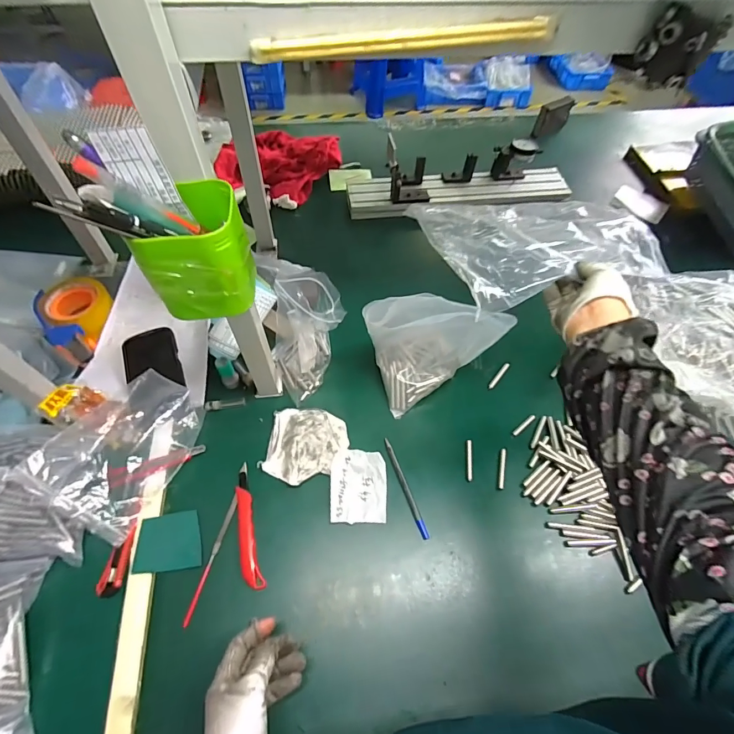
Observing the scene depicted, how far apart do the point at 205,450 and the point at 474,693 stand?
0.44 metres

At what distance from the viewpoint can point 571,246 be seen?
18.46 inches

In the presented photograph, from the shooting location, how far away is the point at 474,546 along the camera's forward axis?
507mm

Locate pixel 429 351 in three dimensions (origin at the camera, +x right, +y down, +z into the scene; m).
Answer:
(0.095, -0.024, 0.602)

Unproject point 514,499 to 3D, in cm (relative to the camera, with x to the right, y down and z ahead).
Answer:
(20.1, 18.0, 54.0)

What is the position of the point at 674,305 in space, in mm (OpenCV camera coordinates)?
(514, -102, 663)

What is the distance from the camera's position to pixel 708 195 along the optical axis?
0.88 metres

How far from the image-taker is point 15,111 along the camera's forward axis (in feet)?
1.80

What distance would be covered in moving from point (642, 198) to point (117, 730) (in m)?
1.31

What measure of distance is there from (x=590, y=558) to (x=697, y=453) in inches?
11.25

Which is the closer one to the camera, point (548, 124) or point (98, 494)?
point (98, 494)

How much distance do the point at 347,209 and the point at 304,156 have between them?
0.594ft

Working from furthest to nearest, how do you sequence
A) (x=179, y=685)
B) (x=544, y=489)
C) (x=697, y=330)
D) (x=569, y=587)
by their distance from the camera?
(x=697, y=330) > (x=544, y=489) > (x=569, y=587) > (x=179, y=685)

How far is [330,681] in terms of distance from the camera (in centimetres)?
43.4

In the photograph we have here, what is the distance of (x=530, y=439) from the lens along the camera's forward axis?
0.58 metres

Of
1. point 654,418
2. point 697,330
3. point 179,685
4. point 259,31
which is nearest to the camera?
point 259,31

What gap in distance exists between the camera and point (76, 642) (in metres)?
0.49

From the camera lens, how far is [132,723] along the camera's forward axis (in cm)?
41.0

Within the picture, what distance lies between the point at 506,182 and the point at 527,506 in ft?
2.36

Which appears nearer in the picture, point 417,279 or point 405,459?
point 405,459

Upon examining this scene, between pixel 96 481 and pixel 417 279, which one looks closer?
pixel 96 481

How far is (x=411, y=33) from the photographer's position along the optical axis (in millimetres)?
271

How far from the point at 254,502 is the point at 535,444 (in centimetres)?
40.4
